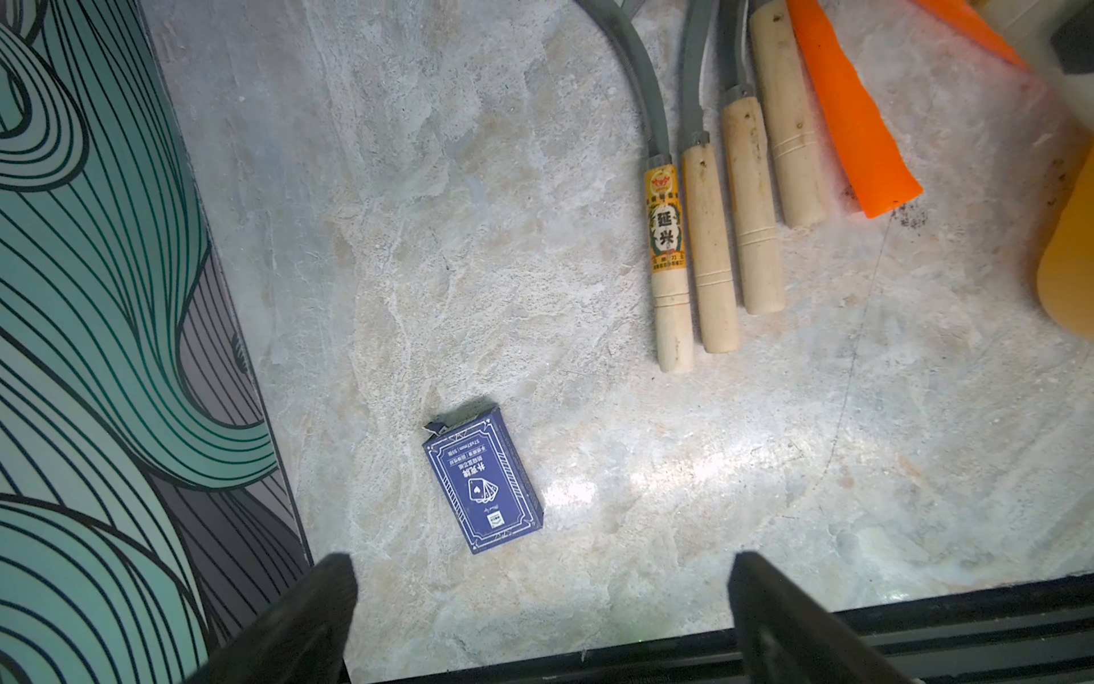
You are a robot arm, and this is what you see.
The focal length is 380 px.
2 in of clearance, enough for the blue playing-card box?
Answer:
no
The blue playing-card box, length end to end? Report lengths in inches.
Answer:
3.6
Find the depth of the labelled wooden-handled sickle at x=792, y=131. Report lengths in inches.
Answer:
9.3
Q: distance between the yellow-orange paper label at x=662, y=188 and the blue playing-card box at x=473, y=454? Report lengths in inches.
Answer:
8.6
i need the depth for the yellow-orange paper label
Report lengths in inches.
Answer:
9.8
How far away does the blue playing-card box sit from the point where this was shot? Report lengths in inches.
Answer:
11.3
